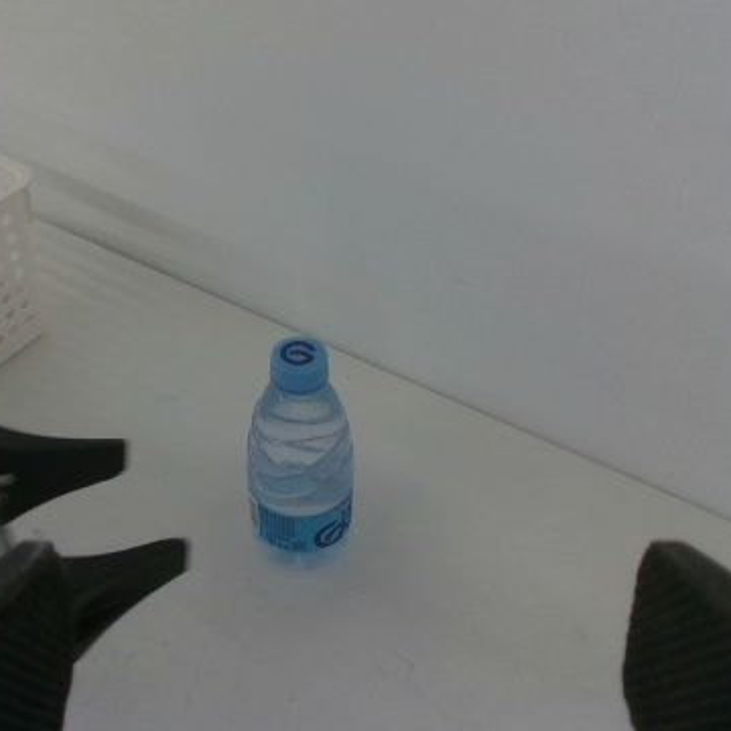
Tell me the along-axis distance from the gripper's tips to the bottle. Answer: 0.362 metres
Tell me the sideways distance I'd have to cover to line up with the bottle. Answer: left by 0.008 metres
